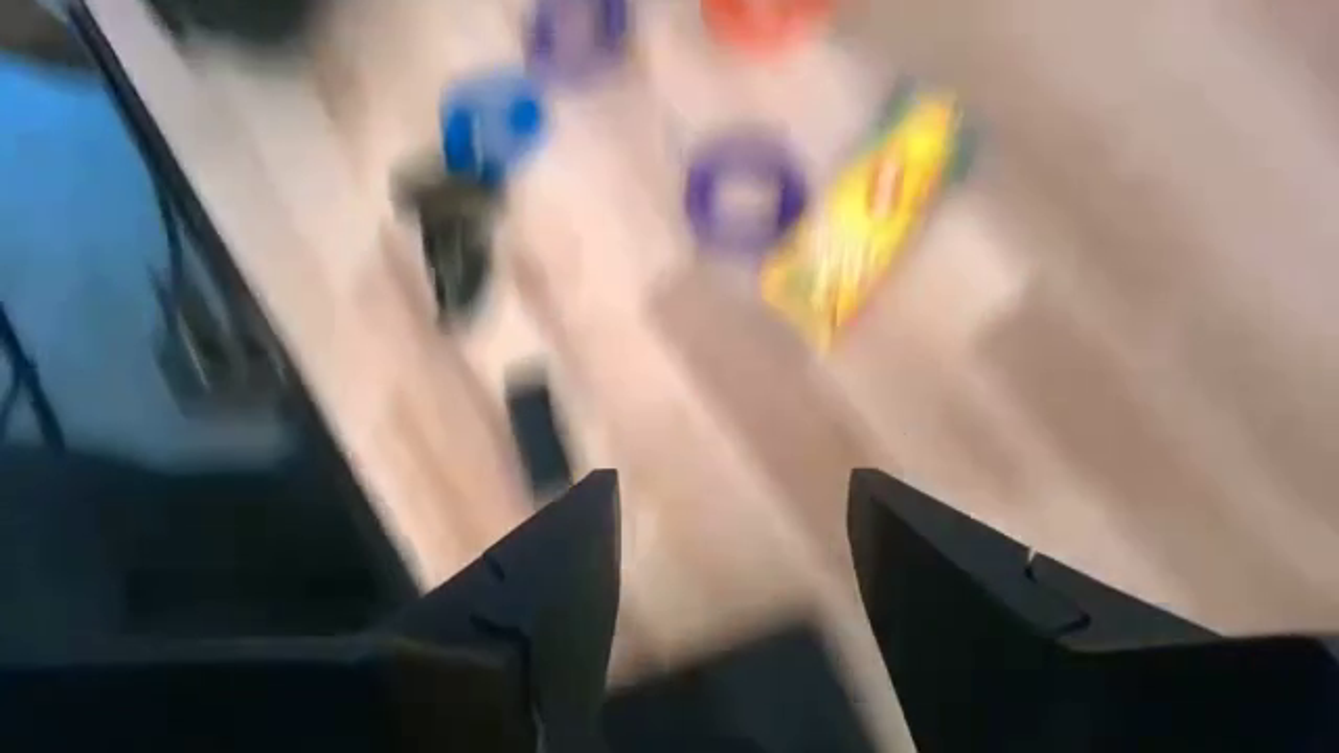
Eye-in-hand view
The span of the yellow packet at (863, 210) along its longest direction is 99 millimeters.
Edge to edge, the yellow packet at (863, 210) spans 37 millimeters.
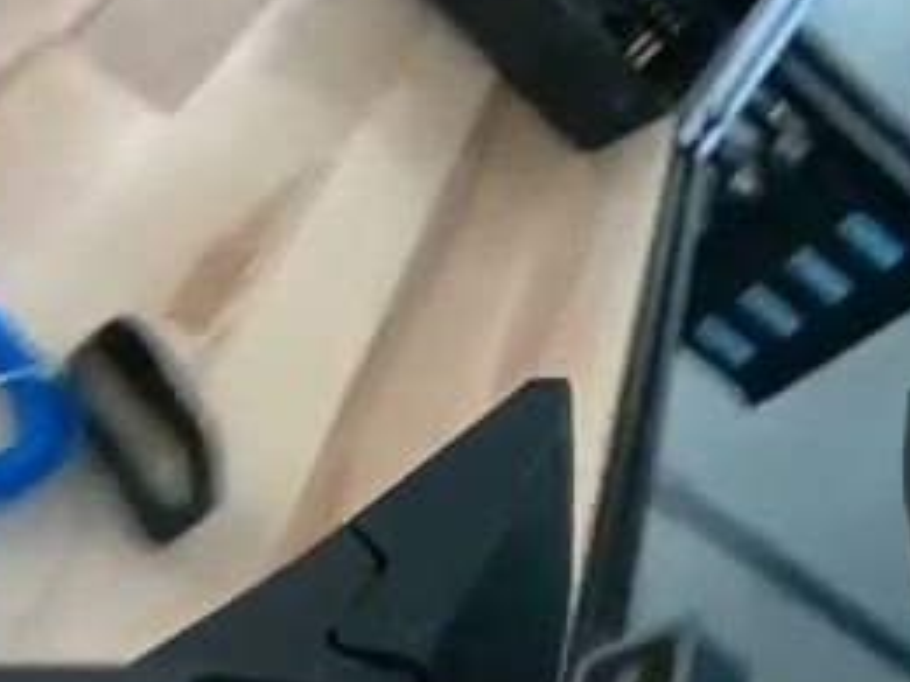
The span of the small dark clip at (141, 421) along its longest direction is 54 millimeters.
